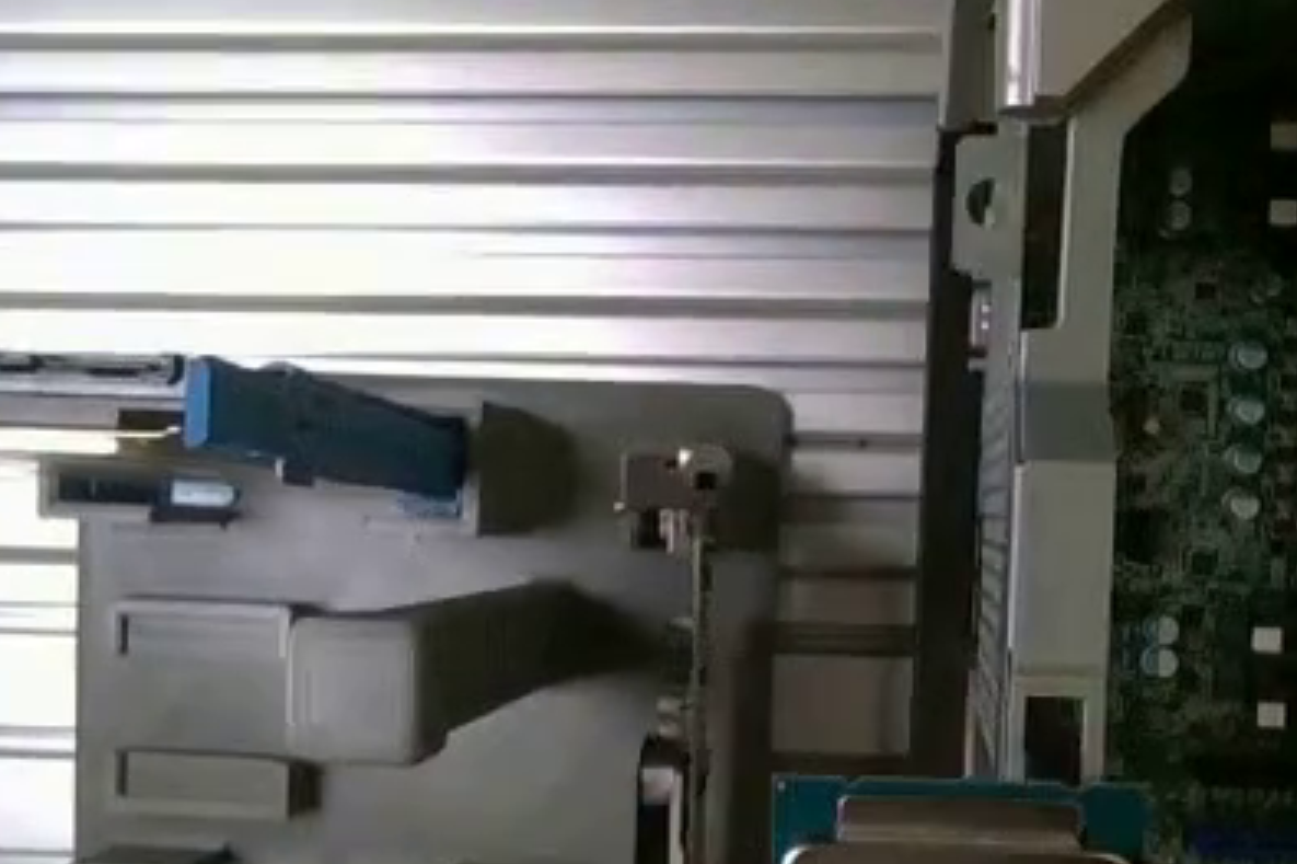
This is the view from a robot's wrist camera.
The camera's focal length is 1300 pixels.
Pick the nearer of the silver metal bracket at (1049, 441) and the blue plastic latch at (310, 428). silver metal bracket
